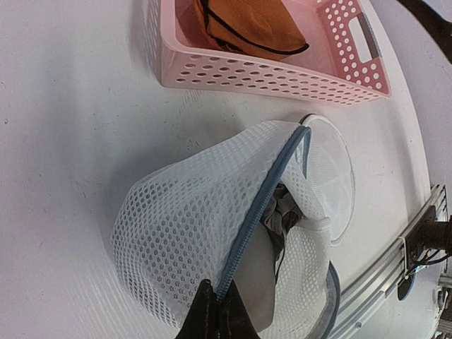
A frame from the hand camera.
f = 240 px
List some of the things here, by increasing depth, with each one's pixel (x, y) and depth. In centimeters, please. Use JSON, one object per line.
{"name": "brown cloth pouch", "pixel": [258, 28], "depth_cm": 23.2}
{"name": "pink plastic basket", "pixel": [332, 70], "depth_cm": 32.8}

